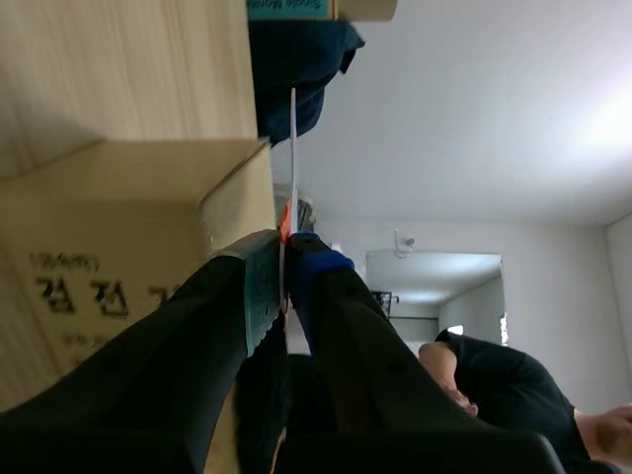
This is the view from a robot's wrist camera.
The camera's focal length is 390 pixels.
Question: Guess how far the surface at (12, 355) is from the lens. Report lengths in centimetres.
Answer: 18.3 centimetres

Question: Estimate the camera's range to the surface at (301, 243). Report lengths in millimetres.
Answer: 118 millimetres

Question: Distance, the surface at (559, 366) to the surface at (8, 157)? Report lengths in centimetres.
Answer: 273.5 centimetres

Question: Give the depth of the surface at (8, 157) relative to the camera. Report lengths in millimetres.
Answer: 177 millimetres

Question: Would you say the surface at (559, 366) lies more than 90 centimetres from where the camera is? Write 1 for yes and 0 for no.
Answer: 1

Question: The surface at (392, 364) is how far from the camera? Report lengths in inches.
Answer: 2.6 inches

